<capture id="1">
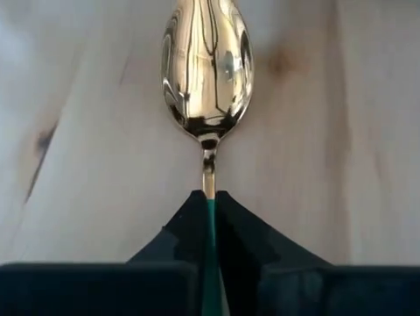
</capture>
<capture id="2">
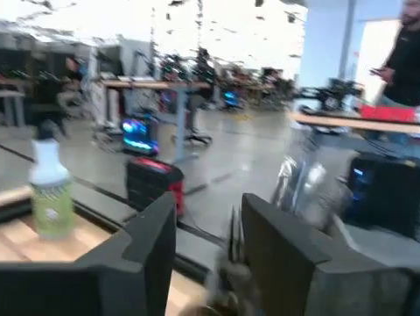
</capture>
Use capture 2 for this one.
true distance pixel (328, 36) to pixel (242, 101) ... 1.667m.
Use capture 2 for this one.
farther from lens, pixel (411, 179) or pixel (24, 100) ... Pixel (24, 100).
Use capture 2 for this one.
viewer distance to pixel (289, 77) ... 5.099m.
